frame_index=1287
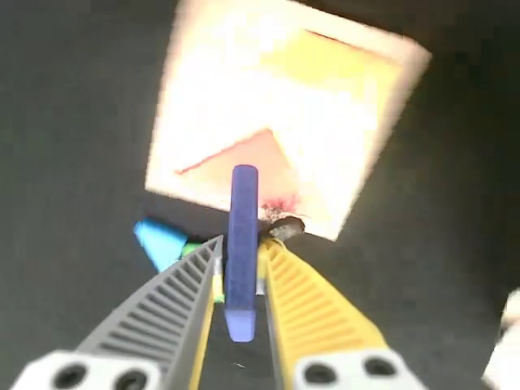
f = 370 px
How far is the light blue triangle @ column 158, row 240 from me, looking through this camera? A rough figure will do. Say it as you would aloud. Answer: Twenty-five centimetres
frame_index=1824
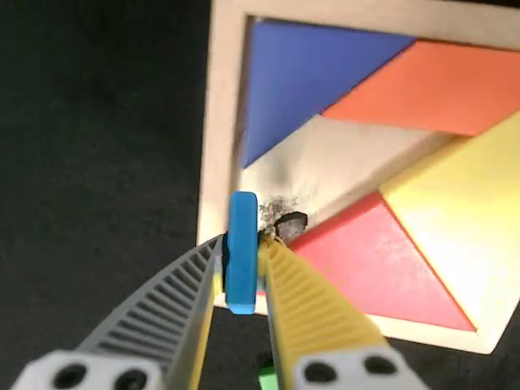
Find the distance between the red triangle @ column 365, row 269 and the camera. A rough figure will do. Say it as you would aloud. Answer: Fourteen centimetres
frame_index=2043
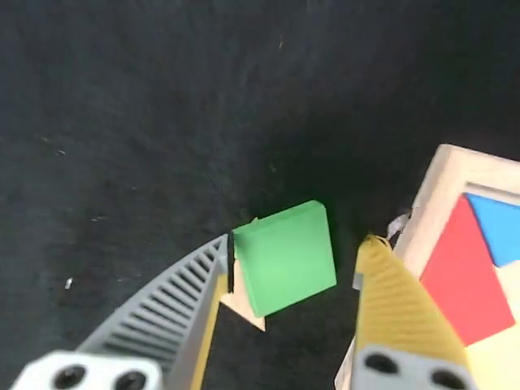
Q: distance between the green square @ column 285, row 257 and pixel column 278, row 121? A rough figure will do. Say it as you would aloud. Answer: Five centimetres
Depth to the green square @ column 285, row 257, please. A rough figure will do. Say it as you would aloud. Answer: Thirteen centimetres
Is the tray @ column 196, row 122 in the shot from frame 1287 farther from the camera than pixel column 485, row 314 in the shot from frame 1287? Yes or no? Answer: No
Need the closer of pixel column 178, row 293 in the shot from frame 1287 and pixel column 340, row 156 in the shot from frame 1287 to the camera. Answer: Pixel column 178, row 293 in the shot from frame 1287
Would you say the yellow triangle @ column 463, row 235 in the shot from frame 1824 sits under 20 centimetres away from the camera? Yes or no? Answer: Yes
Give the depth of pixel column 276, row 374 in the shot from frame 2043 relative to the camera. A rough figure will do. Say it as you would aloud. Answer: Sixteen centimetres
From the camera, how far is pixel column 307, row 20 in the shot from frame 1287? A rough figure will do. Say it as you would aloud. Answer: Nineteen centimetres
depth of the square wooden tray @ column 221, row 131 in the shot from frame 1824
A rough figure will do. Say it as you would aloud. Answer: Twelve centimetres
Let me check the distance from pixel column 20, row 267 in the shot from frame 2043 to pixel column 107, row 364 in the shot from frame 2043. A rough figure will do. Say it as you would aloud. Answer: Nine centimetres
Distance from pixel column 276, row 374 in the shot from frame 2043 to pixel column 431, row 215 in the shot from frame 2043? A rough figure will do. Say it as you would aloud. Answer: Nine centimetres
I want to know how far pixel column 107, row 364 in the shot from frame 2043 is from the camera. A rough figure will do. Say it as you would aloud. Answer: Seven centimetres
